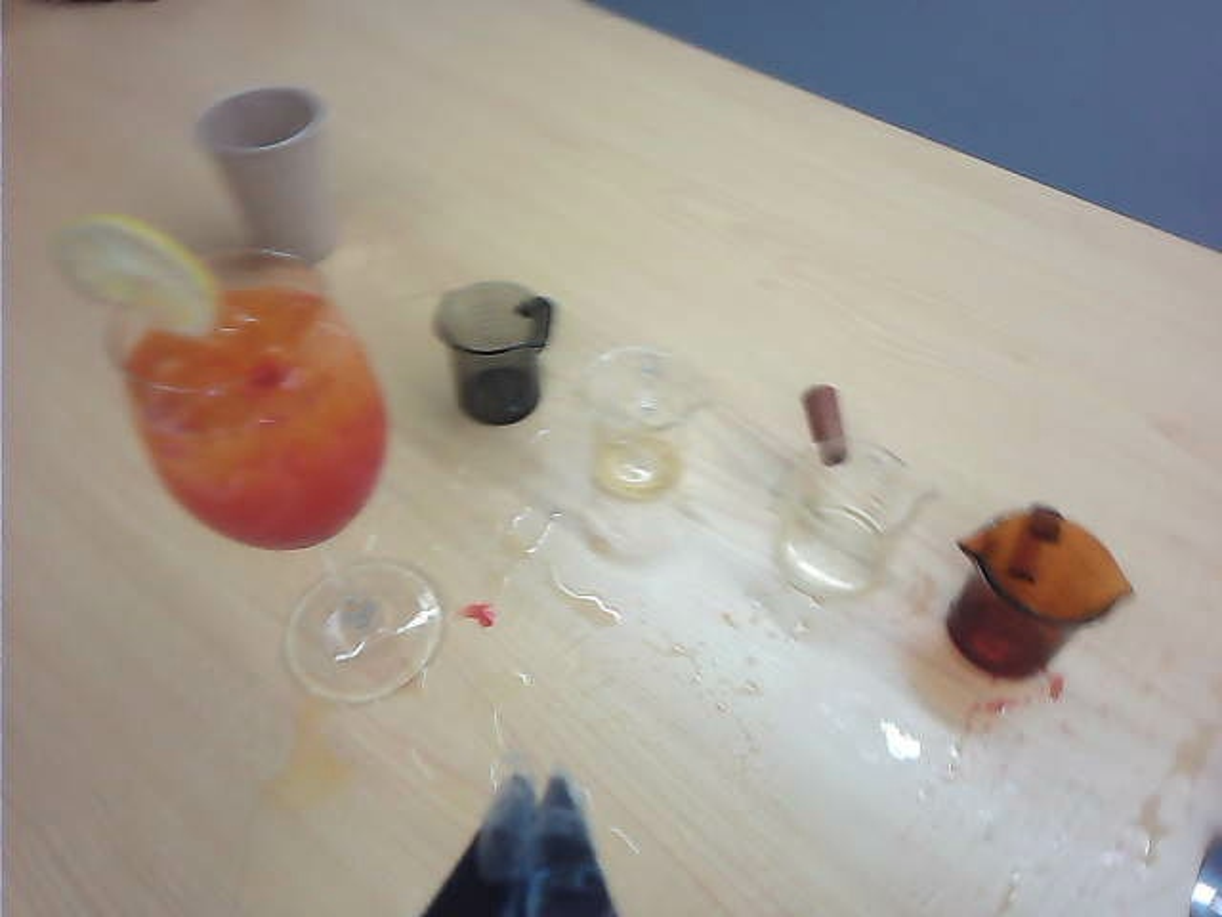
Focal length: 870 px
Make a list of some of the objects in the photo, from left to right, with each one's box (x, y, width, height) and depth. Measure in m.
lemon slice: [52, 214, 168, 120], 0.266 m
gray cup: [197, 86, 139, 176], 0.513 m
small clear glass cup: [584, 346, 124, 155], 0.519 m
clear glass pitcher: [777, 441, 157, 157], 0.463 m

